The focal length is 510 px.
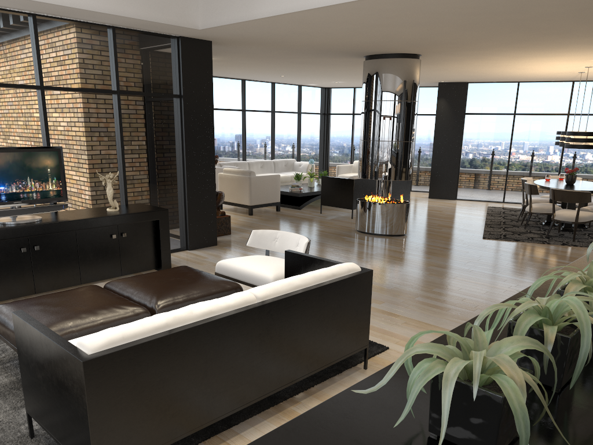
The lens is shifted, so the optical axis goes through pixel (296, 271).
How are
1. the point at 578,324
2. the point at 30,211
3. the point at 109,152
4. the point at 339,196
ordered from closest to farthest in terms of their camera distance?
the point at 578,324, the point at 30,211, the point at 109,152, the point at 339,196

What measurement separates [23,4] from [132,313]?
339 centimetres

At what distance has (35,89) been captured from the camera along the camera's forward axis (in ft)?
17.6

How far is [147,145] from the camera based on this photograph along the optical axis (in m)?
6.43

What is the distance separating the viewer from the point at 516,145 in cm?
1186

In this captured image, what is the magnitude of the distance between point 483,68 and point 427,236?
11.1 feet

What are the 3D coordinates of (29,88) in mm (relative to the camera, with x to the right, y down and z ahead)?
(-2756, -1888, 5273)

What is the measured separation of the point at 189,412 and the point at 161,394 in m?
0.22

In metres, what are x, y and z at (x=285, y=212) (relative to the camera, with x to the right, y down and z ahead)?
(-0.23, -1.20, 10.37)

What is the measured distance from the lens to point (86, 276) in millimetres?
5449

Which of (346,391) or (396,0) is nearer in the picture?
(346,391)

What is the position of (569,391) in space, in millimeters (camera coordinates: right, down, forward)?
(673, 295, 1259)

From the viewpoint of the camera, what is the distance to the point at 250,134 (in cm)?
1270

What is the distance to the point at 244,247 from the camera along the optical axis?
289 inches

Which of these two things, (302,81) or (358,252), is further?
(302,81)

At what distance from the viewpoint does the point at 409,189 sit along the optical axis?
11.0 metres

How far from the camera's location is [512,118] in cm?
1176

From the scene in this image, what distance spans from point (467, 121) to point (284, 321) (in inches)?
424

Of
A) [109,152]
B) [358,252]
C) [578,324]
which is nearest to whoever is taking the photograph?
[578,324]

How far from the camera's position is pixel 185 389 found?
2504 mm

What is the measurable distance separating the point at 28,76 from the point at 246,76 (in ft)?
22.1

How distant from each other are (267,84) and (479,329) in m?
12.7
